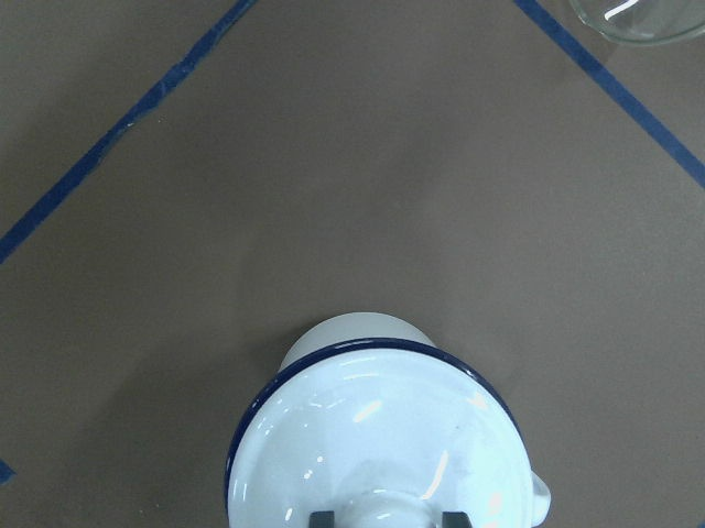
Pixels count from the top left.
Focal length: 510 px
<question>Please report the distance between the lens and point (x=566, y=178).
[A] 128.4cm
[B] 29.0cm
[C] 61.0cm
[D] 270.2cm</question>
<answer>B</answer>
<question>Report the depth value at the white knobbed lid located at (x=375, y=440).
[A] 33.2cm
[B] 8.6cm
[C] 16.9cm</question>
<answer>C</answer>
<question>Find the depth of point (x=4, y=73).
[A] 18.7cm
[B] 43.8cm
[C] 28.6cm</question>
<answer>C</answer>
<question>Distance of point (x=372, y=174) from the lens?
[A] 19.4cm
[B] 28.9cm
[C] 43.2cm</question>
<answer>B</answer>
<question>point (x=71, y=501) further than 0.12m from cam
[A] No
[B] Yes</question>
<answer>B</answer>
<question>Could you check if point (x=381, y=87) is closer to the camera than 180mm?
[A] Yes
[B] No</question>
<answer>B</answer>
